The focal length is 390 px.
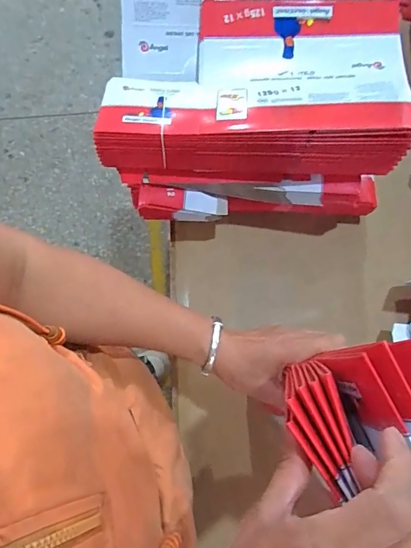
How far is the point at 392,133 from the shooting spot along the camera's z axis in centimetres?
41.4

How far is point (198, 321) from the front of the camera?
0.374m

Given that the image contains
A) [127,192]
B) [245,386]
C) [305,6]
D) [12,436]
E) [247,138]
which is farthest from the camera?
[127,192]

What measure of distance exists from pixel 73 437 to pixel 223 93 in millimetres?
402

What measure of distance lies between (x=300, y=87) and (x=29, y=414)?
1.446ft

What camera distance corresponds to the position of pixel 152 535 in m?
0.261

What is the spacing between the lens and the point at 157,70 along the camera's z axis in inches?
19.76

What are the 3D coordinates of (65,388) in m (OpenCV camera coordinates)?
(-0.076, 0.062, 0.212)

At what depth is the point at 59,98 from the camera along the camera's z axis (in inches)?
54.40

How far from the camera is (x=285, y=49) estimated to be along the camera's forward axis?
47.4 cm

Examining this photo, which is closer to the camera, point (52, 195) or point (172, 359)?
point (172, 359)

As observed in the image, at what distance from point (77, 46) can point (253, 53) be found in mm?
1239

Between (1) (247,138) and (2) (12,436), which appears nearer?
(2) (12,436)

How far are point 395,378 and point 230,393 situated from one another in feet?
1.091

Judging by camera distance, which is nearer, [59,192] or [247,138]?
[247,138]

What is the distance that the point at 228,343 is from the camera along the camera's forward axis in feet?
1.239

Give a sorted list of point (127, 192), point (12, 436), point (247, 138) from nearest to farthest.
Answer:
point (12, 436) → point (247, 138) → point (127, 192)

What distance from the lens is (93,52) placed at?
1.436 m

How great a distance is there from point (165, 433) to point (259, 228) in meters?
0.342

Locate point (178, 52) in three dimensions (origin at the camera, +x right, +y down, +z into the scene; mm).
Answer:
(-34, -283, 501)

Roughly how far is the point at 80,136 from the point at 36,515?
56.13 inches

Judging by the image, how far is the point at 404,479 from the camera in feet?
0.548

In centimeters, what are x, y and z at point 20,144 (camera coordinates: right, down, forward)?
(-63.8, -44.8, 134.0)
